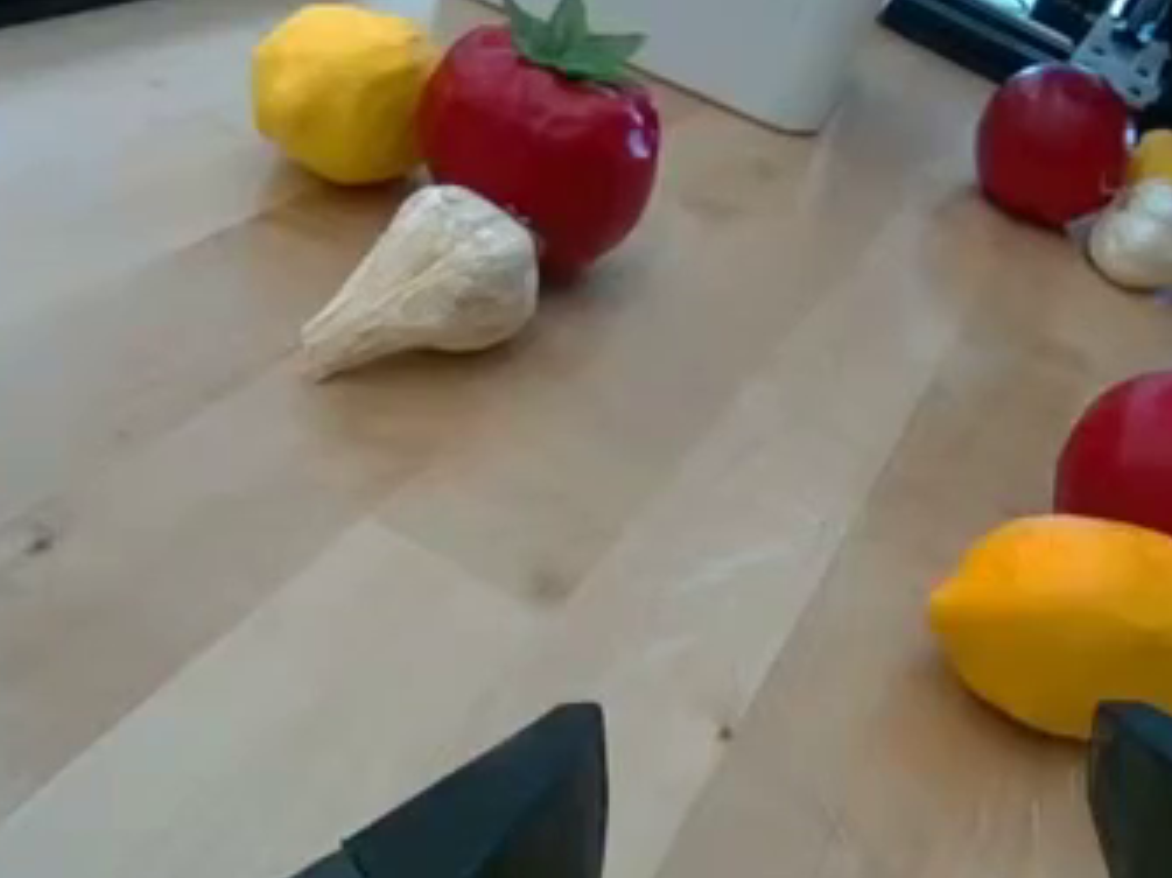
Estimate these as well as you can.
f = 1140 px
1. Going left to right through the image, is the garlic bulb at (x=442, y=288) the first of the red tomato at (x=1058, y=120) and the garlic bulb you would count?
yes
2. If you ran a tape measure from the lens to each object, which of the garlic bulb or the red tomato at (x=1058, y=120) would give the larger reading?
the red tomato
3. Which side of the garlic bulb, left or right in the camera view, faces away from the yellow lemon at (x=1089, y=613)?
left
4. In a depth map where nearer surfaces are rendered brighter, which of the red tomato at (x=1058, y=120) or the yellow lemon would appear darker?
the red tomato
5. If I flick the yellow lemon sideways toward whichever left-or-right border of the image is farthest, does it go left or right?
left
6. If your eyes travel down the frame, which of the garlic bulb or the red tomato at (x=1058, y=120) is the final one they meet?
the garlic bulb
